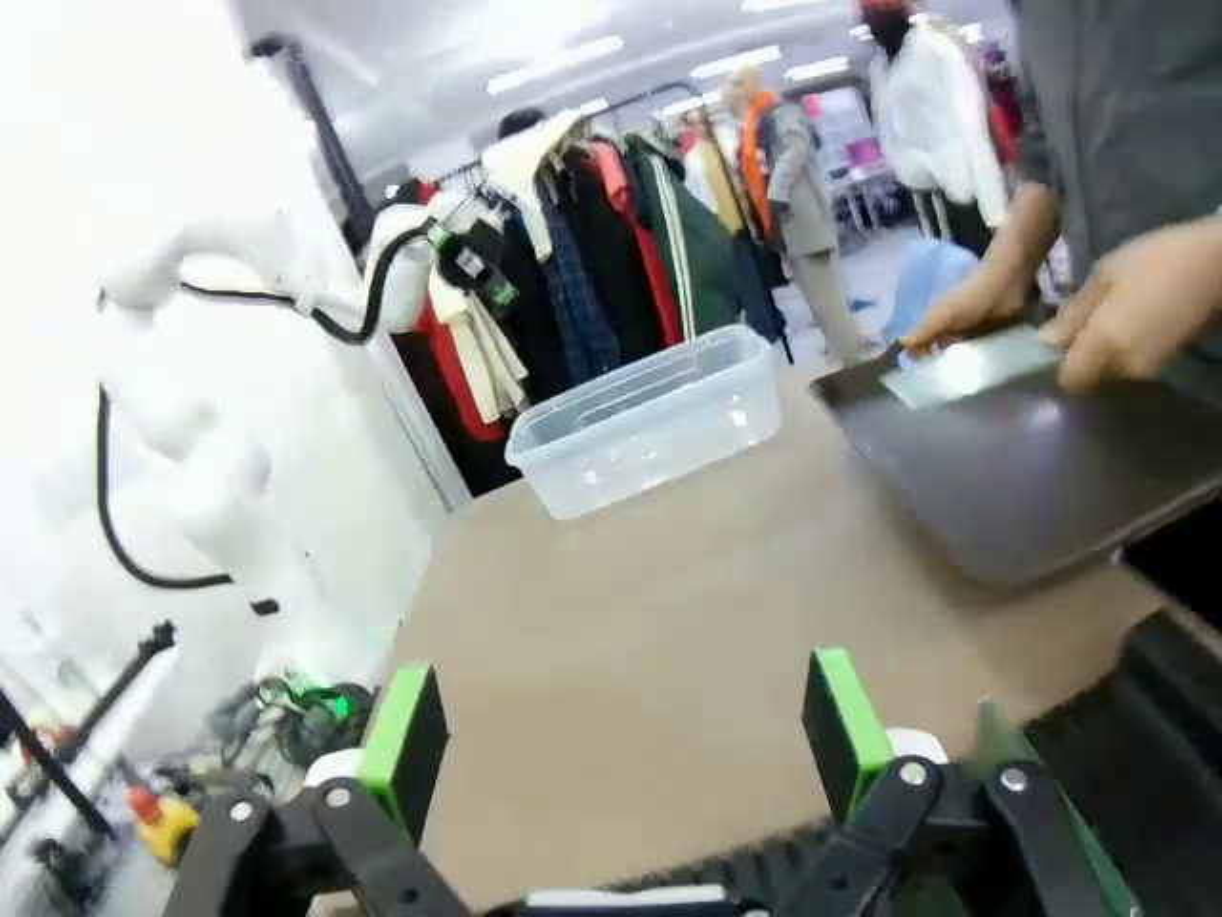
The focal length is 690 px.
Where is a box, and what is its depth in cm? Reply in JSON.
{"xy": [648, 423], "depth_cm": 73.7}
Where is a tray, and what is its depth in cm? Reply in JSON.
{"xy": [1012, 470], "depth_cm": 39.9}
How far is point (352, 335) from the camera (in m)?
0.88
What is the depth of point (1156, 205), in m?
0.33
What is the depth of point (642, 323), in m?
1.97
